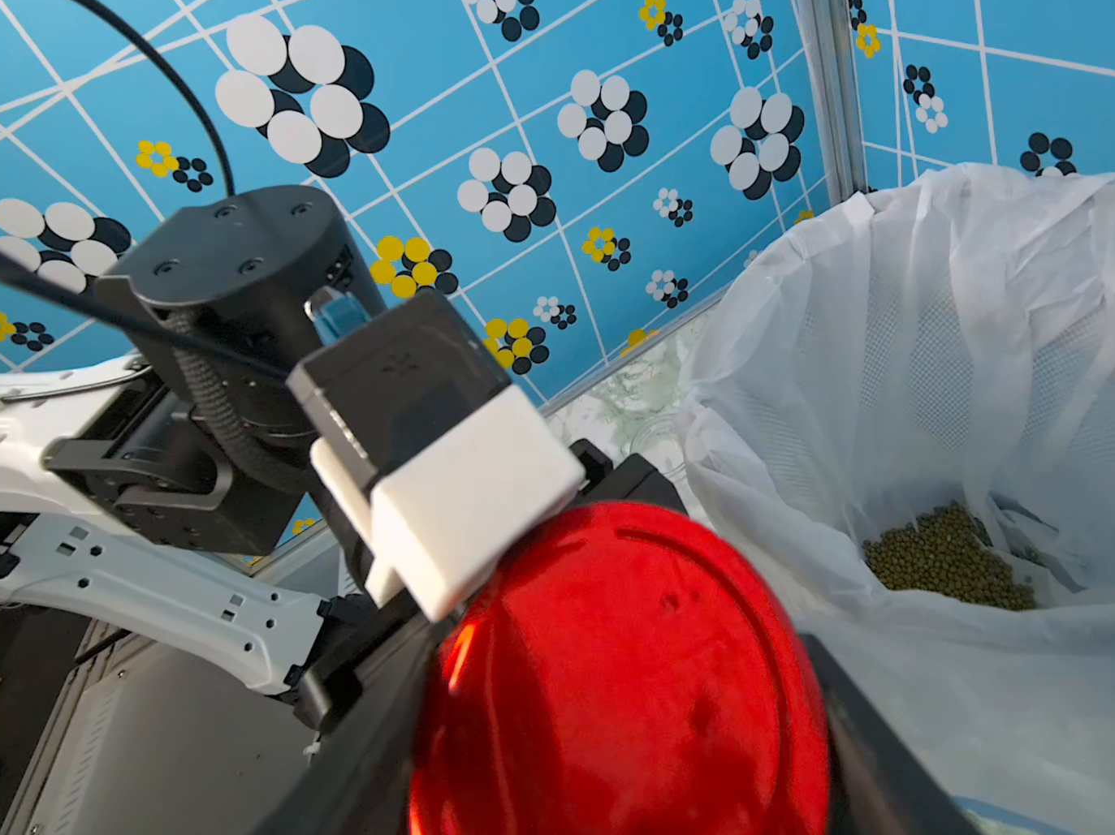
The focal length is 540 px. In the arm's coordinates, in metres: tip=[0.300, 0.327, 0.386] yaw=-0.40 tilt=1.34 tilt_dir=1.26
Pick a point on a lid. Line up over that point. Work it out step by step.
Lid: pixel (630, 691)
Going straight down, the gripper lands at: (599, 666)
Offset right in the image ~ 0.012 m
Offset up in the image ~ -0.012 m
Image right, in the arm's axes = (cos(yaw), sin(yaw)) = (cos(-0.40), sin(-0.40)) = (0.921, -0.389)
Image up, in the arm's axes = (-sin(yaw), cos(yaw)) = (0.389, 0.921)
Move = offset right * image right + offset up * image up = 0.012 * (0.921, -0.389) + (-0.012) * (0.389, 0.921) = (0.006, -0.016) m
Target = tip + move = (0.300, 0.327) + (0.006, -0.016) = (0.306, 0.311) m
Length of the move = sqrt(0.006**2 + (-0.016)**2) = 0.017 m
Lined up before moving (within 0.02 m)? 0.017 < 0.02, so yes
